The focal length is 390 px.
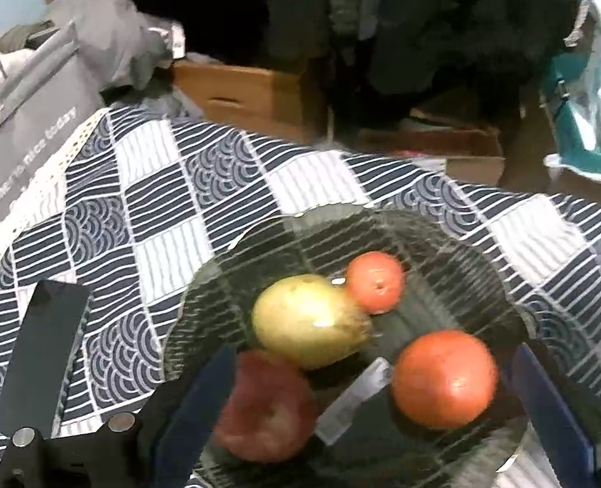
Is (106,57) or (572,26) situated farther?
(106,57)

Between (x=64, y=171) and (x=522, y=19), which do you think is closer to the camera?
(x=64, y=171)

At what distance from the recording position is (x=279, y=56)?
57.8cm

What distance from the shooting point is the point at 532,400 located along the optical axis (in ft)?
0.277

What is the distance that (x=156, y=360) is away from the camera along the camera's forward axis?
291mm

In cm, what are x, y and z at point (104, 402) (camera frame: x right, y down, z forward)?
(-16.5, 12.6, 27.0)

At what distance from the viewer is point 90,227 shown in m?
0.360

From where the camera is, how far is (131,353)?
0.962ft

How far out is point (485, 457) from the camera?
0.215m

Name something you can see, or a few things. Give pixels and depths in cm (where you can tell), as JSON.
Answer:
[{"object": "yellow pear", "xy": [306, 331], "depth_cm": 24.2}, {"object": "dark phone", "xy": [43, 359]}, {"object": "grey storage box", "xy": [8, 150]}]

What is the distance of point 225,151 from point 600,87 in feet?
1.723

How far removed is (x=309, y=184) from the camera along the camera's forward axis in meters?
0.350

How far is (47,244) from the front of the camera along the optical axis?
13.73 inches

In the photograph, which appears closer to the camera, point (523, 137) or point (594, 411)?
point (594, 411)

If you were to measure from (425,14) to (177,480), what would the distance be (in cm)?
53.0

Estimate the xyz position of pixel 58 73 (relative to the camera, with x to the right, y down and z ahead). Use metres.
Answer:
(-0.325, -0.211, 0.397)

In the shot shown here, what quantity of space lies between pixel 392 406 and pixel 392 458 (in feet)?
0.126

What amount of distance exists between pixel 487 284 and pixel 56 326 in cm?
36.6
